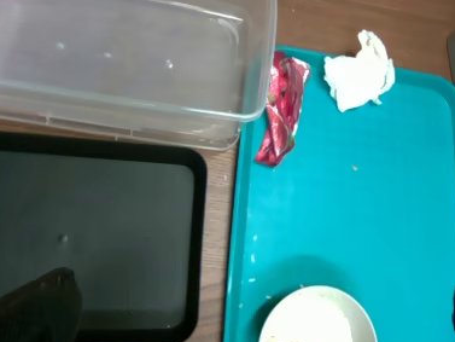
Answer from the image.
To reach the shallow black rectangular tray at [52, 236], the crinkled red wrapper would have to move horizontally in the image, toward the left.
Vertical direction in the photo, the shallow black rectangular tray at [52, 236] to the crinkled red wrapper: up.
